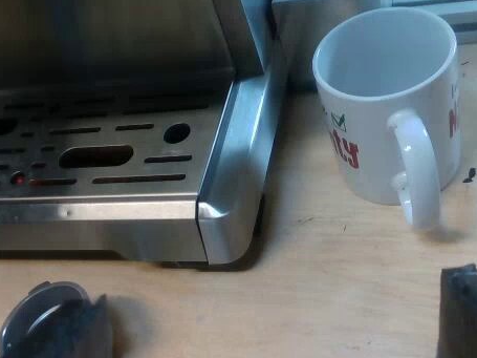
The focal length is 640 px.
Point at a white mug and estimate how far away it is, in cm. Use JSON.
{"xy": [383, 100], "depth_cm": 34.3}
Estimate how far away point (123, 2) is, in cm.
42.5
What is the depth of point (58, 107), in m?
0.481
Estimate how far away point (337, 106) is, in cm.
36.2
